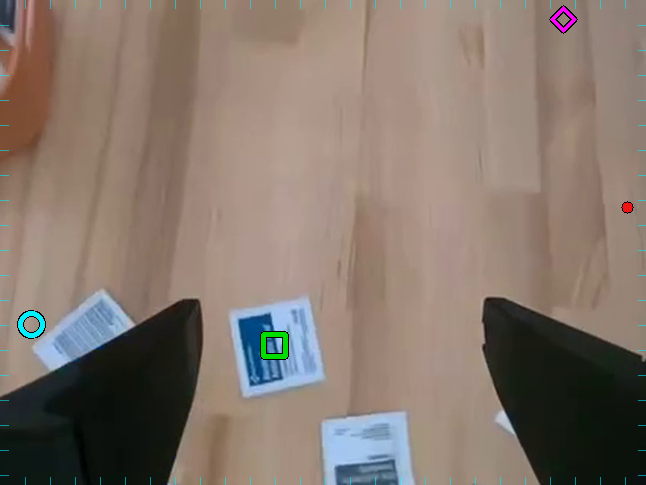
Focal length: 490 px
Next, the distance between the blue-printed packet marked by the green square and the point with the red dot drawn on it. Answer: Looks like 276 millimetres.
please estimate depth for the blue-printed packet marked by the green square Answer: The camera is 292 millimetres from the blue-printed packet marked by the green square.
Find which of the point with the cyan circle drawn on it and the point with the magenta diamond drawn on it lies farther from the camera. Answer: The farther one is the point with the magenta diamond drawn on it.
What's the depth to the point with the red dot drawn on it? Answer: The point with the red dot drawn on it sits about 367 millimetres away.
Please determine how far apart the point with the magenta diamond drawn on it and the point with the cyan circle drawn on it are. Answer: roughly 432 millimetres
